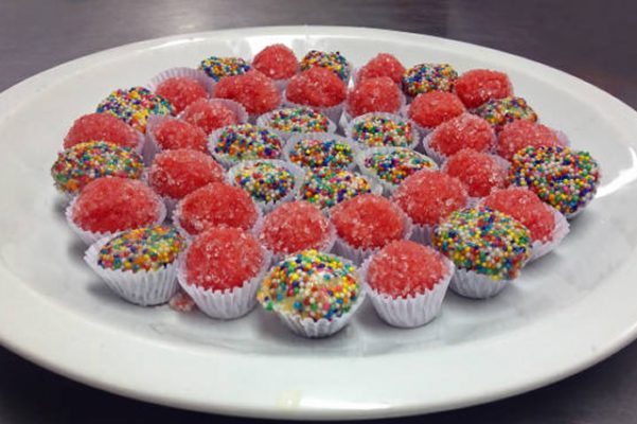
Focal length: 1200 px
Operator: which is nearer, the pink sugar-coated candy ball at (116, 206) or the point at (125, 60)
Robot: The pink sugar-coated candy ball at (116, 206) is closer to the camera.
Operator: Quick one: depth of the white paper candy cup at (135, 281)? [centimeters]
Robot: I'd say 40.0 centimeters.
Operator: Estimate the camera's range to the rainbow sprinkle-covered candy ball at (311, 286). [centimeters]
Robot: Looks like 38.3 centimeters.
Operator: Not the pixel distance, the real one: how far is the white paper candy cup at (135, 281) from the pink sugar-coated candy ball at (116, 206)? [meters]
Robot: The distance is about 0.039 meters.
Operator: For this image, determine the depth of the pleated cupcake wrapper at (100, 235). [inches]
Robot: About 16.8 inches from the camera.
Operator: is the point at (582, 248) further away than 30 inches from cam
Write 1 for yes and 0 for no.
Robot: 0
